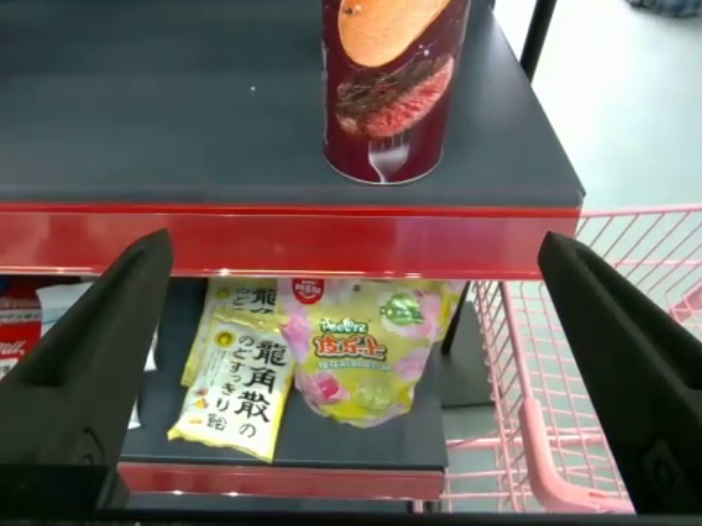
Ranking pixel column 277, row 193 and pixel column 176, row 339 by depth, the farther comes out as pixel column 176, row 339.
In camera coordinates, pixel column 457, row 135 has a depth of 27.8 cm.
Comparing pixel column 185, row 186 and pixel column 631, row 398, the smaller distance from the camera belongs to pixel column 631, row 398.
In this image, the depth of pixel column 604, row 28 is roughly 259.1 cm.
